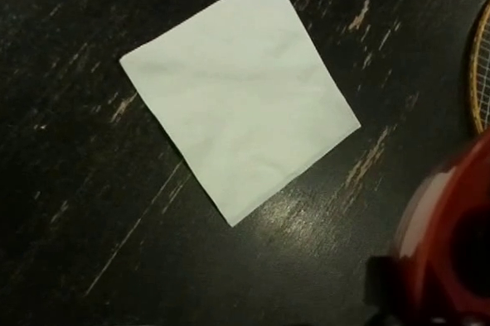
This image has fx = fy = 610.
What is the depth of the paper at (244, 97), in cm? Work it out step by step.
True span: about 16.4 cm
Edge pixels: (195, 15), (293, 178)
Span in the image = sqrt((293 - 195)^2 + (178 - 15)^2) = 190 px
Distance = focal length * true span / span in the image = 610 * 16.4 / 190 = 52.7 cm
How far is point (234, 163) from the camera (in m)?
0.534
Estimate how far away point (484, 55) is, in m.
0.640
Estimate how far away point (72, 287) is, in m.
0.482
